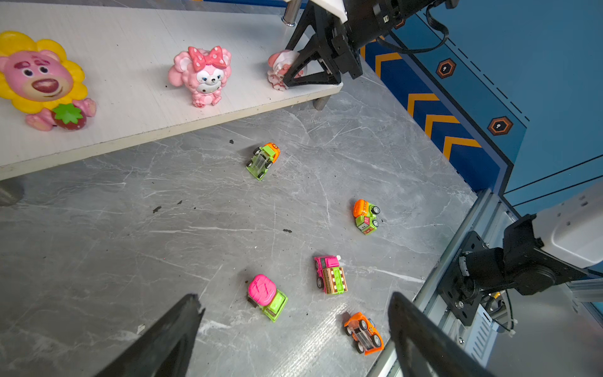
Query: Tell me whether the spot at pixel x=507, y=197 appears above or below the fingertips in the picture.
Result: above
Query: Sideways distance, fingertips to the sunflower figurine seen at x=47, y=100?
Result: left 203 millimeters
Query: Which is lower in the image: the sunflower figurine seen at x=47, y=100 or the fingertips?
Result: the fingertips
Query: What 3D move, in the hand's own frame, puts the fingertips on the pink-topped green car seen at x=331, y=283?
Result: right 51 millimeters, then down 139 millimeters, then forward 126 millimeters
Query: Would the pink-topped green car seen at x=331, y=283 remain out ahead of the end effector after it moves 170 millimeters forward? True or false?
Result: false
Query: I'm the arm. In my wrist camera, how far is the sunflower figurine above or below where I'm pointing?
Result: up 68 millimeters
